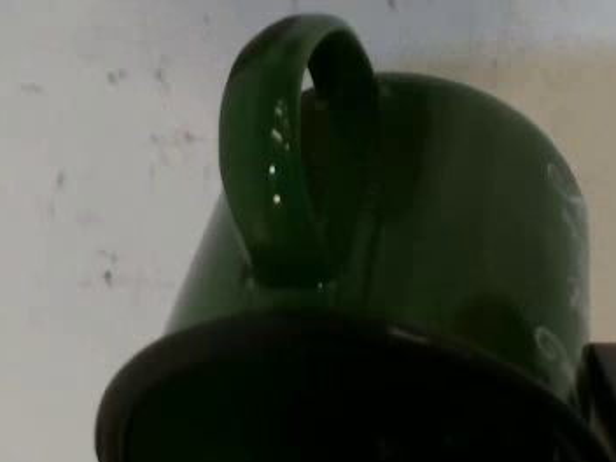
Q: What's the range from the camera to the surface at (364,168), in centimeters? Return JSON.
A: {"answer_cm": 16.3}
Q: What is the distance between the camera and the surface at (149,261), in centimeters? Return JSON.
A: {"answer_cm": 36.8}
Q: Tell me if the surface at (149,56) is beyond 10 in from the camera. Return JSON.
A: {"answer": true}
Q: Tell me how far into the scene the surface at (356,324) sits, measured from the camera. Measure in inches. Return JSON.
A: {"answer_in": 5.2}
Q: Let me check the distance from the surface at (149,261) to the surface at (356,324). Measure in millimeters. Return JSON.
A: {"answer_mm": 243}
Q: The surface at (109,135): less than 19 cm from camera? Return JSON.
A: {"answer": false}
